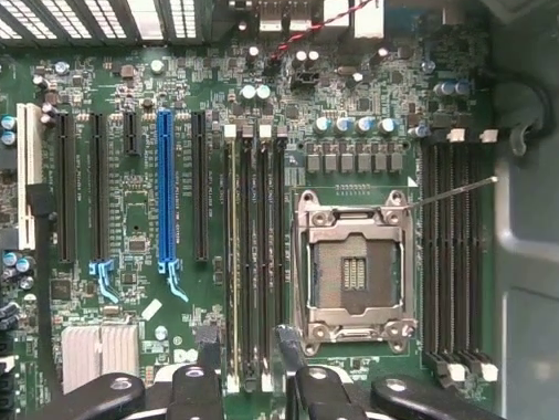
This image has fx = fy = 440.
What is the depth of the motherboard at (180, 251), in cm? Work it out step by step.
True span ~ 30.4 cm
Edge pixels: (4, 262), (491, 232)
Apparent span = sqrt((491 - 4)**2 + (262 - 232)**2) = 488 px
Depth = focal length * true span / apparent span = 440 * 30.4 / 488 = 27.4 cm
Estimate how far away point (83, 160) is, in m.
0.269
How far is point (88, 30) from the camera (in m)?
0.244
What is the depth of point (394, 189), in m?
0.274
